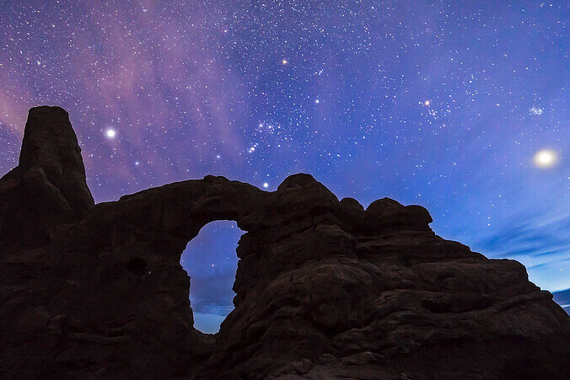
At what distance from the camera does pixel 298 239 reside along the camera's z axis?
1083 inches

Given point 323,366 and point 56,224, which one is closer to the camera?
point 323,366

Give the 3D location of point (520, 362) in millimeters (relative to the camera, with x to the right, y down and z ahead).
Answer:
(11547, 8558, 19887)

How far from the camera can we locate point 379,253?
2638 cm

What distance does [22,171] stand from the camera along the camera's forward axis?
3494cm

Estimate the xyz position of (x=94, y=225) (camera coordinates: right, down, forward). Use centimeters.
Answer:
(-1678, 323, 3419)

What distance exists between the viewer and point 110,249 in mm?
34212

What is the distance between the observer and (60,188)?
119 ft

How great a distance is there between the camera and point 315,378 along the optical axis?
16213 mm

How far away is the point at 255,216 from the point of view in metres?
31.8

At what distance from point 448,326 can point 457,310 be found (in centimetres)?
158

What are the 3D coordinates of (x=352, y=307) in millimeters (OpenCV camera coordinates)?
(3615, 6375, 21457)

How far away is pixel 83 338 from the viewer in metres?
30.5

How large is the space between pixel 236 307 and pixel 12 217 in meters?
21.1

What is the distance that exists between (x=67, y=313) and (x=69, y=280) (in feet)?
8.95

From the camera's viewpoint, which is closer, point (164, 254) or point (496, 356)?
point (496, 356)

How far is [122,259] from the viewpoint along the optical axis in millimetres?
33853

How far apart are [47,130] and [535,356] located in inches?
1669

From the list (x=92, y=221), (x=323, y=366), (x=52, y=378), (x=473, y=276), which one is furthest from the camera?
(x=92, y=221)

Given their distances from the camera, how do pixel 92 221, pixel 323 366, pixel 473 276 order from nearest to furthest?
pixel 323 366
pixel 473 276
pixel 92 221

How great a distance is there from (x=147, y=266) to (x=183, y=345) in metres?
7.44

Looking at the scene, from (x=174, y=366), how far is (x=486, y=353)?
22.5 m

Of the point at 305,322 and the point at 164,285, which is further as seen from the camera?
the point at 164,285
